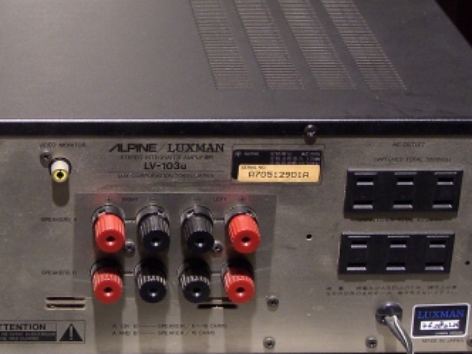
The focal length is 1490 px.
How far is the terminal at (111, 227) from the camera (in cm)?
74.7
